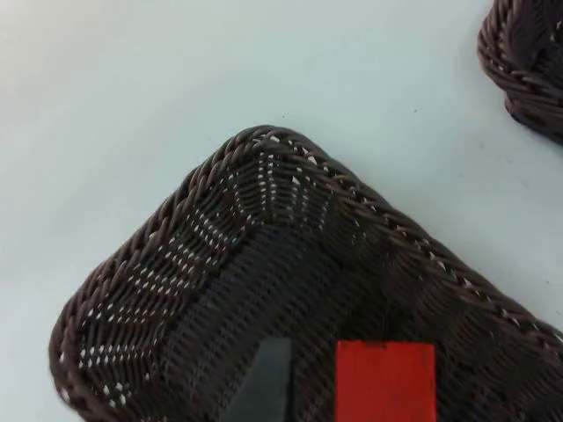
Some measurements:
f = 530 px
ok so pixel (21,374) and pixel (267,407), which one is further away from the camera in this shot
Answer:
Pixel (21,374).
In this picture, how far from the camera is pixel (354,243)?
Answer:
32.5 centimeters.
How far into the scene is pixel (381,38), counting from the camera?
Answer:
38.8 centimeters.
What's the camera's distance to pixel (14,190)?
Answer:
38.2 centimeters.
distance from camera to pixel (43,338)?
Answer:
35.4 centimeters.
